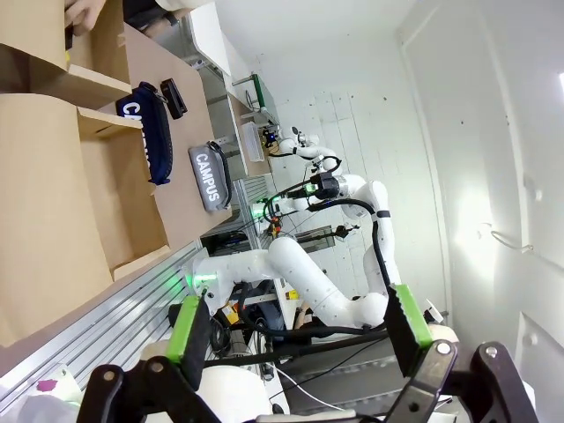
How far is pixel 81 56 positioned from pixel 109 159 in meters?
0.21

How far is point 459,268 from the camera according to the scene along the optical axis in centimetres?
303.9

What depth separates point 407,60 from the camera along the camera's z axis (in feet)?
9.67

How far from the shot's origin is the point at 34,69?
0.959ft

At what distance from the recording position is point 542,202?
1499 mm

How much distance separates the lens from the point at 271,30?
8.619 ft

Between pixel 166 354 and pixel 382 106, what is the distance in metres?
3.47

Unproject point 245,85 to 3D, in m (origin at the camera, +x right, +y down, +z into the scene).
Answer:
(-0.283, -1.019, 2.331)

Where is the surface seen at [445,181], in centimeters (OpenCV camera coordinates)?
(166.7, -35.0, 295.9)

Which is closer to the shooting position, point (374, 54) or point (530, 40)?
point (530, 40)

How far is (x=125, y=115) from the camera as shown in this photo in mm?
586

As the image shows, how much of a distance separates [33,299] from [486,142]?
8.463ft

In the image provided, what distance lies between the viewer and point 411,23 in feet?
8.22

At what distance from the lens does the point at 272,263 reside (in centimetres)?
101.3

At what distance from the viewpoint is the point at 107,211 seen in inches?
19.86

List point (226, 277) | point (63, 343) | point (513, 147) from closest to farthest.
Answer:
point (63, 343), point (226, 277), point (513, 147)

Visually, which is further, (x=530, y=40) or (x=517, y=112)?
(x=517, y=112)

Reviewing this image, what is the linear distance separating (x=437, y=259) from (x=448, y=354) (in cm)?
380.6

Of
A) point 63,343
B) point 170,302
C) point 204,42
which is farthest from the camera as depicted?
point 204,42

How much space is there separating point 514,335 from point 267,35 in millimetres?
3498

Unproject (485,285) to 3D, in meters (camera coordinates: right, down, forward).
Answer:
(1.883, 0.638, 2.501)

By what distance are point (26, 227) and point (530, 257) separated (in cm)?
249.3

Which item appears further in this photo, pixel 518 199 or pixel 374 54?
pixel 374 54
